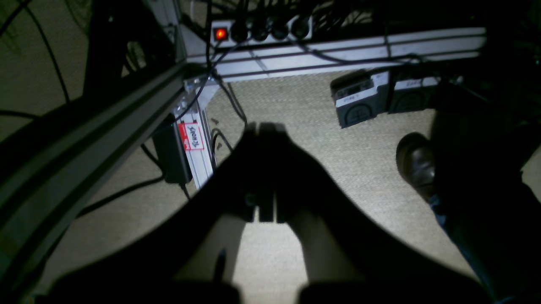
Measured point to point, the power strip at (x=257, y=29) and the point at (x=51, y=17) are 54 cm apart.
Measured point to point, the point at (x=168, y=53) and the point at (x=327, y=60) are 31 cm apart.
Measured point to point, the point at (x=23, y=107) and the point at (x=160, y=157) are 45 cm apart.
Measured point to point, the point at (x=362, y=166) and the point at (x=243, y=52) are 49 cm apart.
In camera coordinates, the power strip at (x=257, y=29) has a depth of 44 cm.
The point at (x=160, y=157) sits 63 cm from the camera.
